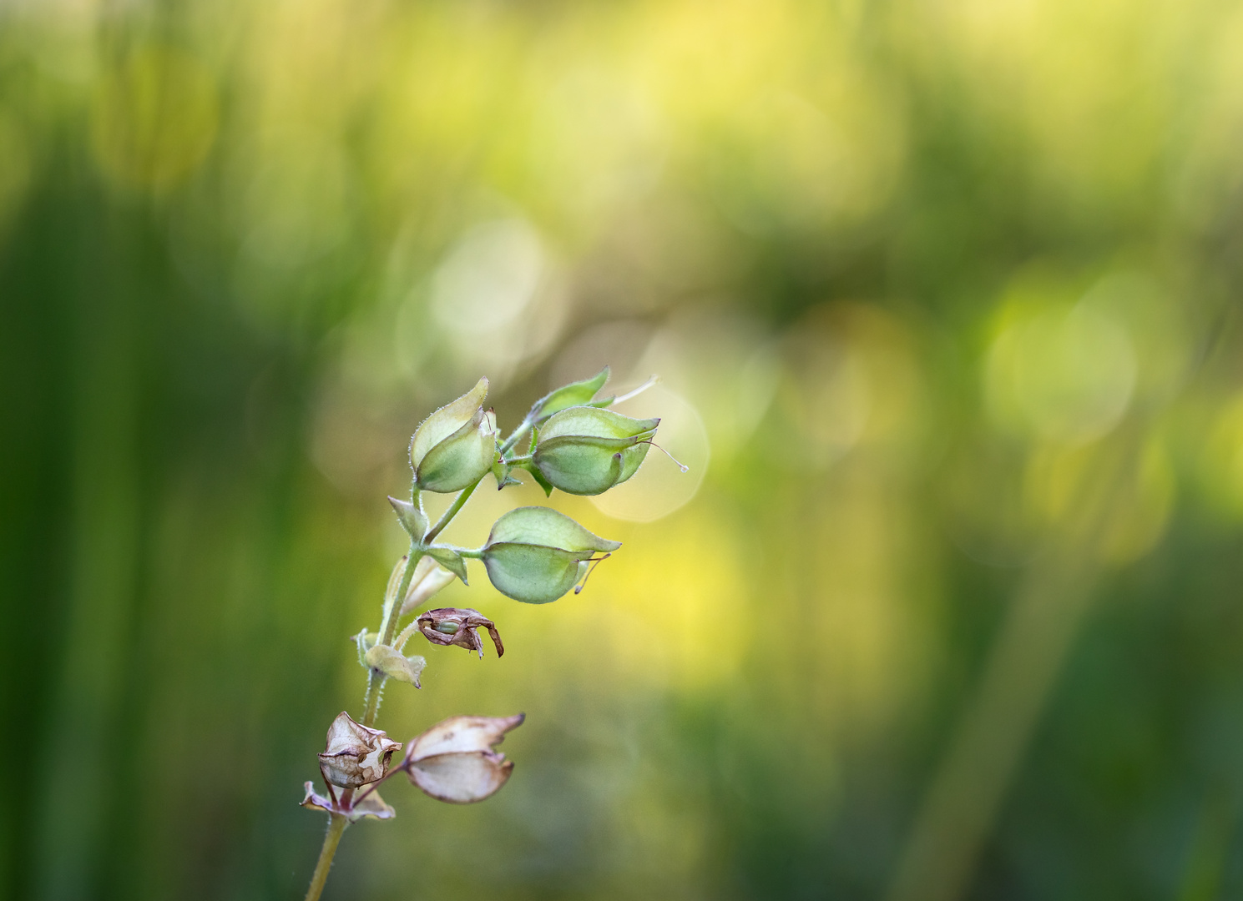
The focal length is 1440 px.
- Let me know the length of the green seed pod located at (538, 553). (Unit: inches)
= 0.4
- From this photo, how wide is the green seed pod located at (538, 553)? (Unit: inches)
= 0.3
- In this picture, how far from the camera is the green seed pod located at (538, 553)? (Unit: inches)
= 4.3
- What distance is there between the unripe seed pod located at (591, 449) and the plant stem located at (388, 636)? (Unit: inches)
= 0.8
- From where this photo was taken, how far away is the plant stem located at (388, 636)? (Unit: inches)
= 4.1
